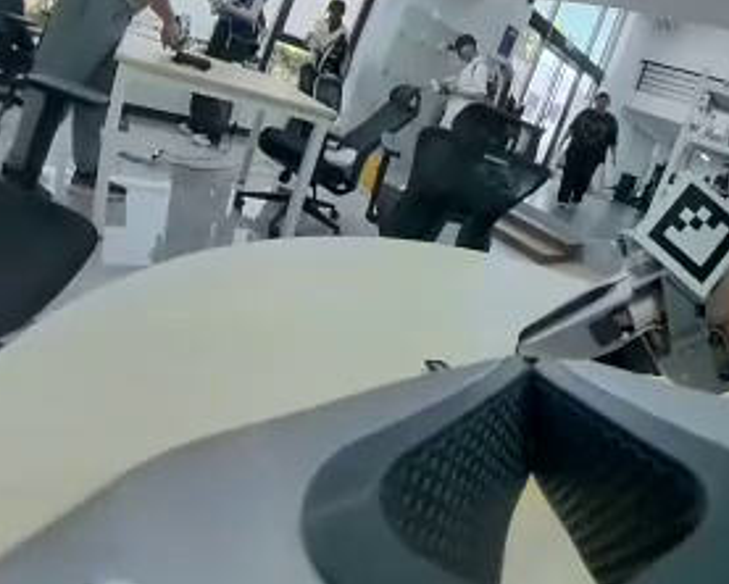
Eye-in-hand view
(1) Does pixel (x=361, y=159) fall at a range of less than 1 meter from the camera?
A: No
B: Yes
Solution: A
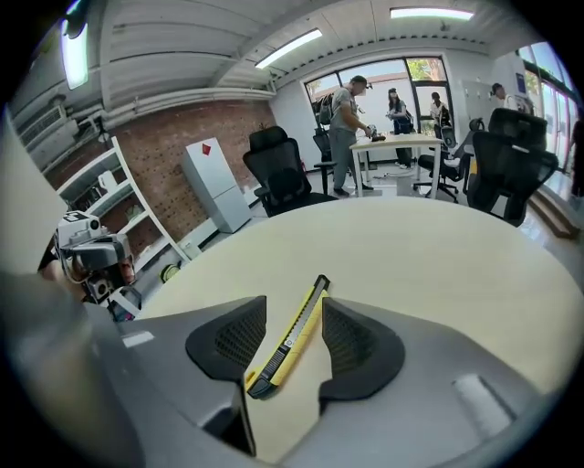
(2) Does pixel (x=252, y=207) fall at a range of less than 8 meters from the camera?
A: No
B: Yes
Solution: B
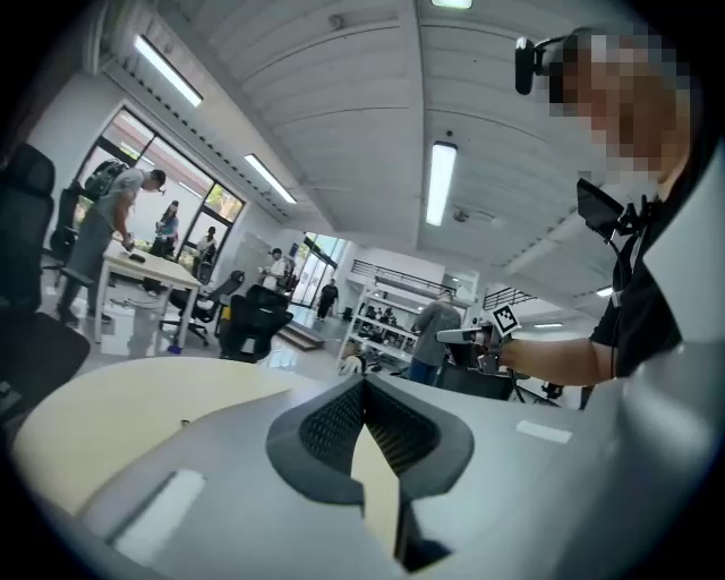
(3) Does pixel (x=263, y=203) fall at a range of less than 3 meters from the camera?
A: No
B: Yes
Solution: A
